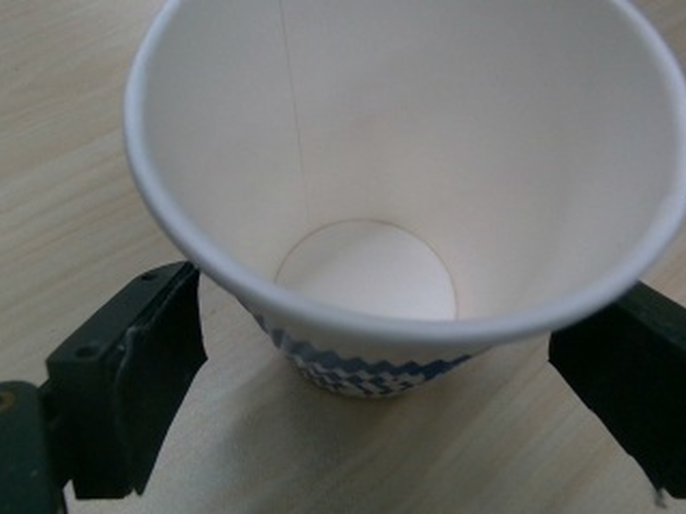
Relative to the camera, point (661, 345) sits at a depth of sixty-six millimetres.
Point (554, 187) sits eighty-three millimetres from the camera.
Point (86, 161) and point (661, 345) sit about one hundred eighty-two millimetres from each other.
The distance from point (118, 388) to point (331, 459) is eighty millimetres.
Point (35, 452) sits fifty-two millimetres from the camera.
When point (86, 161) and point (118, 388) are compared by distance to the camera, the closer is point (118, 388).
